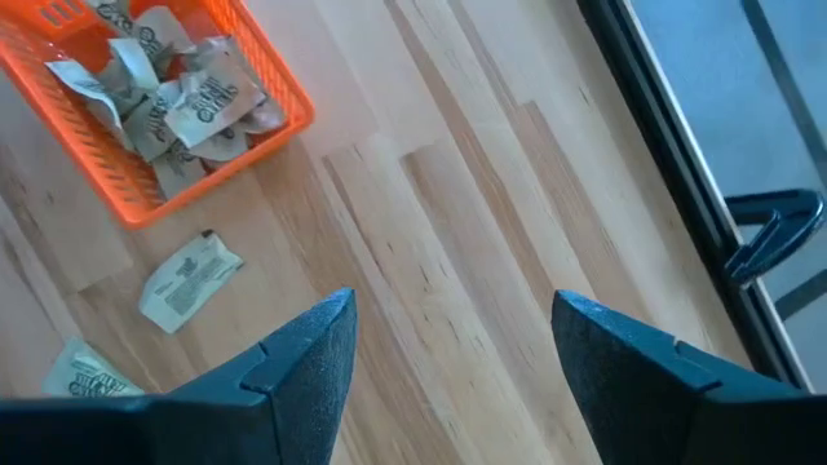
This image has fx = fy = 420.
Seen through the front of a slide of this image, which side holds the pale sachet at (x=194, y=273), right or left?
left
If you faced the camera, which of your ears, left or right, would be farther from the orange bin at (x=53, y=30)?
left
